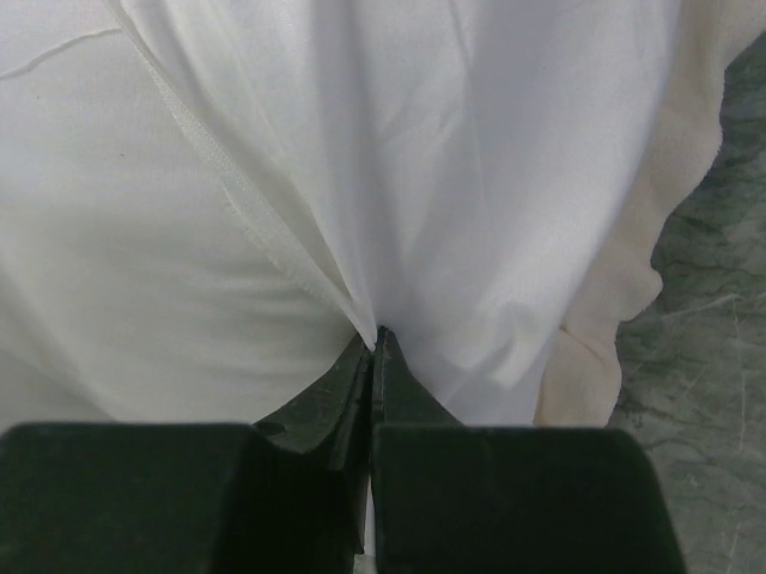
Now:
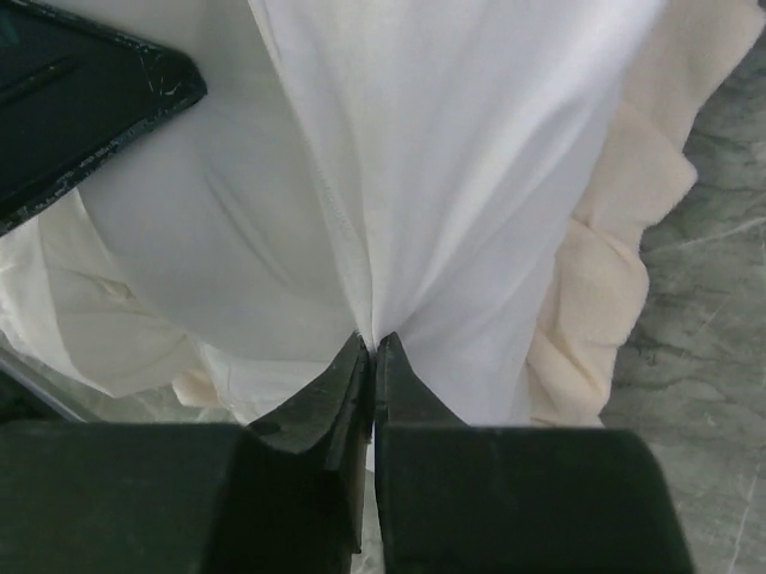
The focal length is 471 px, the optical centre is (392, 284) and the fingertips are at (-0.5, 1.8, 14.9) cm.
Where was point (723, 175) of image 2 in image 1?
[699, 253]
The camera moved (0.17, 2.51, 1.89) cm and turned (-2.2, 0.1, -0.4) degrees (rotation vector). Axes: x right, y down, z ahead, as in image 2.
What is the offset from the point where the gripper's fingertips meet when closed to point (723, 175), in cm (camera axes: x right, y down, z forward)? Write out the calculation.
Same point in image 1: (699, 253)
Lens distortion: small
Without the rotation = (699, 253) rotated by (2.2, -0.1, 0.4) degrees = (699, 237)
Shift in y = 237 - 175 = 62 px
Pixels from centre = 237 - 284 = -47 px
Depth = (focal length * move down - pixels from centre * move ahead) / shift = (471 * 2.51 - (-47) * 1.89) / 62 = (1182.21 - (-88.83)) / 62 = 1271.04 / 62 = 20.5 cm
Right of the camera ~ 14.6 cm
Down from the camera ~ -4.8 cm
Offset = (right, down, depth) - fingertips = (14.6, -4.8, 20.5) - (-0.5, 1.8, 14.9) = (15.1, -6.6, 5.6) cm
Between the fingers? no
